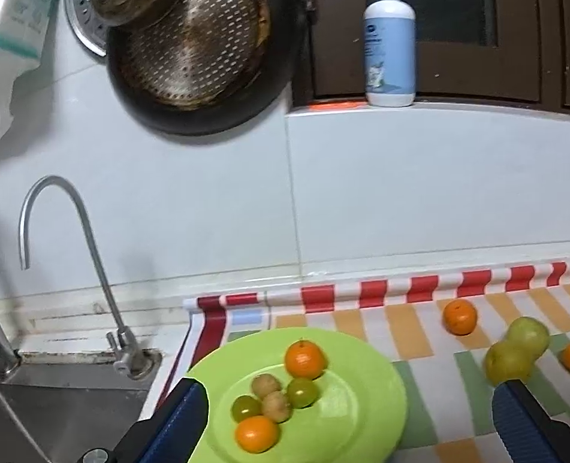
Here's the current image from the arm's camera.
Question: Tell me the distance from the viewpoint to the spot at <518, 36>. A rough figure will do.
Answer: Its depth is about 16 inches.

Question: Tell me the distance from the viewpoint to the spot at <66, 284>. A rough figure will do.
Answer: Its depth is about 20 inches.

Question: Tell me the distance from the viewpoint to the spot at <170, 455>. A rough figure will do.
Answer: Its depth is about 3 inches.

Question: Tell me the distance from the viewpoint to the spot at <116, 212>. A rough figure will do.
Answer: Its depth is about 18 inches.

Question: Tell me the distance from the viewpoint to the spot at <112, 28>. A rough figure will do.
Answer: Its depth is about 13 inches.

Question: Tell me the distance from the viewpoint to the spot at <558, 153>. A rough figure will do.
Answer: Its depth is about 15 inches.

